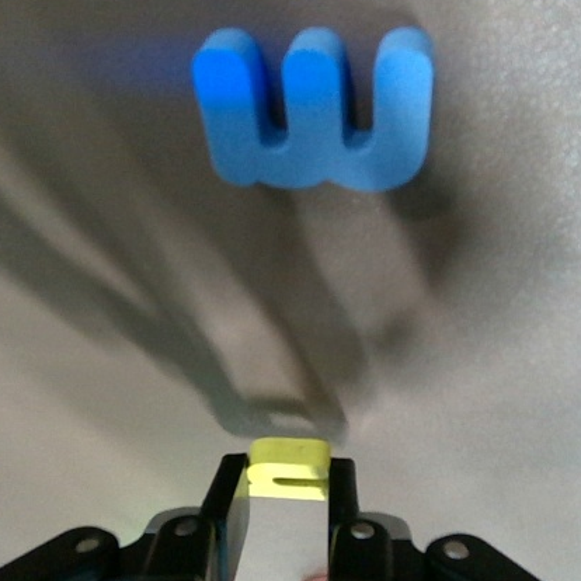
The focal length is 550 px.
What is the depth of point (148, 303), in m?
0.133
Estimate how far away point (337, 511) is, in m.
0.128
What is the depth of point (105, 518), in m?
0.244
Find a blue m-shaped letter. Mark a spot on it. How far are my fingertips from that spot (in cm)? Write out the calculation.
Where the fingertips would meet: pixel (287, 505), depth ~ 16.4 cm
Blue m-shaped letter: pixel (319, 149), depth ~ 8.9 cm
Forward = object depth - fingertip depth = 8.9 - 16.4 = -7.5 cm
Right of the fingertips ~ 1.0 cm
Down from the fingertips ~ -8.7 cm
Straight-line distance = sqrt(forward**2 + right**2 + down**2) = sqrt((-7.5)**2 + 1.0**2 + (-8.7)**2) = 11.5 cm
